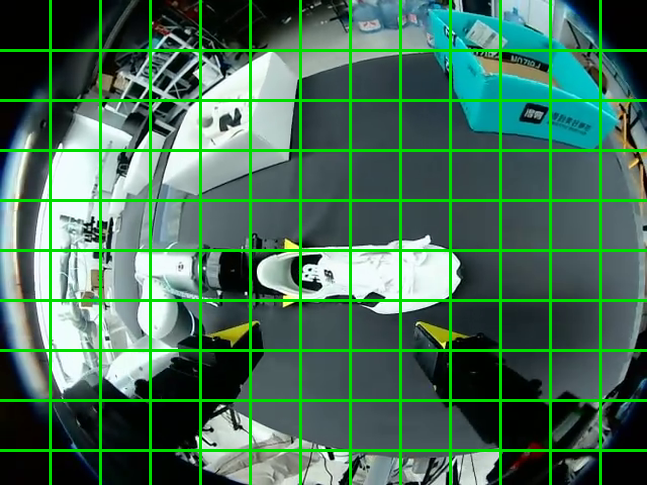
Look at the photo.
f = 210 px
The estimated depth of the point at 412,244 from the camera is 251 mm.
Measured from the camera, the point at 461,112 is 315 mm away.
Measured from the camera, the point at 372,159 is 372 mm away.
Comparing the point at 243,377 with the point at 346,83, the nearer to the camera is the point at 243,377.
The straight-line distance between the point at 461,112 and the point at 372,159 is 225 mm.
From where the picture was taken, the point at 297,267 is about 358 mm away.
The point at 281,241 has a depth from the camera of 357 mm.
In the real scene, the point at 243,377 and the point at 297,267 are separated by 283 mm, point to point.
